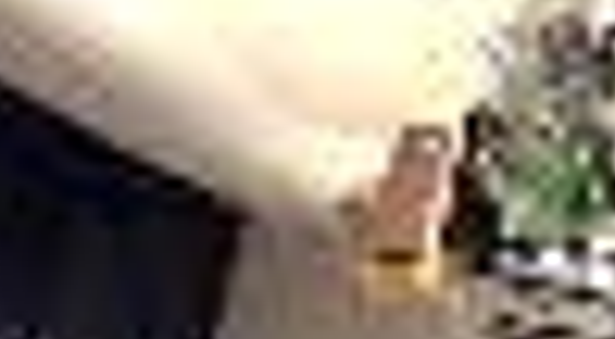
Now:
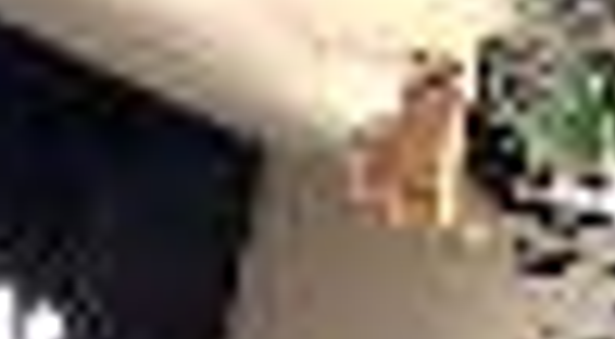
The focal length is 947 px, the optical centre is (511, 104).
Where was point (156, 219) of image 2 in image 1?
[134, 281]
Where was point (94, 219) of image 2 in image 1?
[71, 278]
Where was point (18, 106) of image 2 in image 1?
[2, 161]
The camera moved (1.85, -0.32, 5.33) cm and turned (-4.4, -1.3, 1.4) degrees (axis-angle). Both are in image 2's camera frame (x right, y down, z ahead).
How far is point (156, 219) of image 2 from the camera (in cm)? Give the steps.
Match in image 1: (134, 281)
Lens distortion: too large to triangulate
Estimated depth ≈ 555.7 cm
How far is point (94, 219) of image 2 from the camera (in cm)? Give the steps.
Match in image 1: (71, 278)
Lens distortion: too large to triangulate
Estimated depth ≈ 500.7 cm
